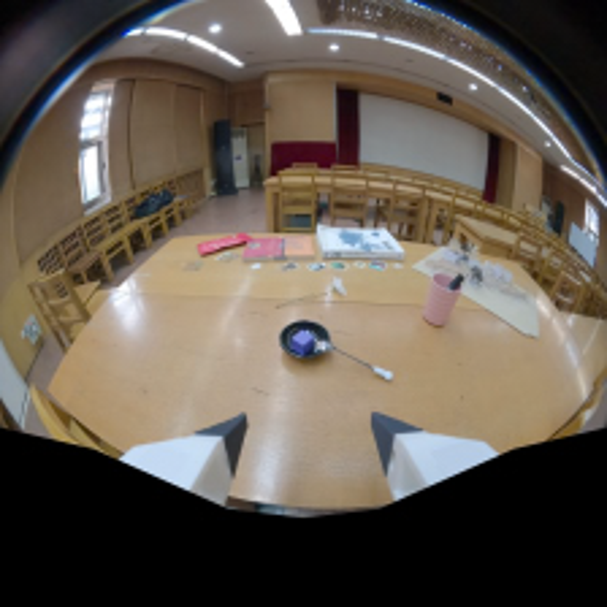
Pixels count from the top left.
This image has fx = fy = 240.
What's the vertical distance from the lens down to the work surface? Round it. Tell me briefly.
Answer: The lens's height over the work surface is 35 cm.
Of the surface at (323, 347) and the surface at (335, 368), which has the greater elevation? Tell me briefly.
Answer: The one that's higher is the surface at (323, 347).
